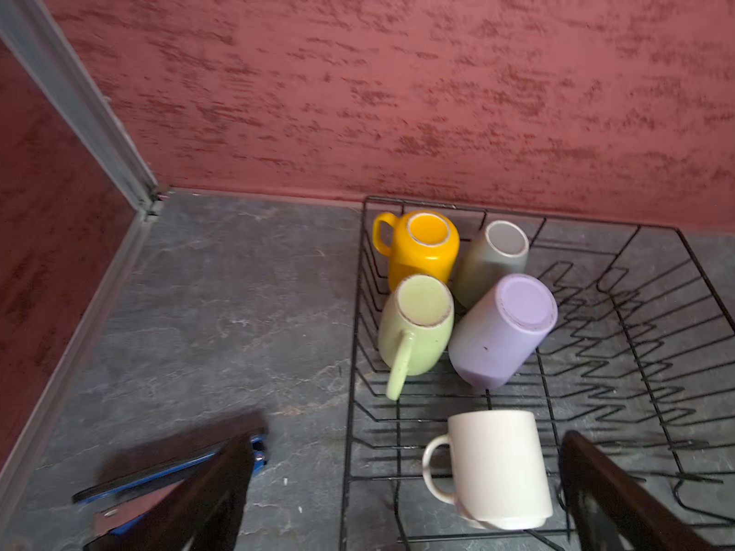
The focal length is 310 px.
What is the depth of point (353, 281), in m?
0.452
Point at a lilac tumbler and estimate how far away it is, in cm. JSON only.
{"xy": [505, 326], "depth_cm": 28.1}
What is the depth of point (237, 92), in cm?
39.5
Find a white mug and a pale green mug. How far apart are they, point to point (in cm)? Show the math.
White mug: at (499, 471), depth ≈ 26.2 cm
Pale green mug: at (416, 324), depth ≈ 29.0 cm
Difference across the image ≈ 13.1 cm
Depth difference = 29.0 − 26.2 = 2.8 cm
Total distance = √(difference across the image² + depth difference²) = √(13.1² + 2.8²) = 13.4 cm
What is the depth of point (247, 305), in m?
0.410
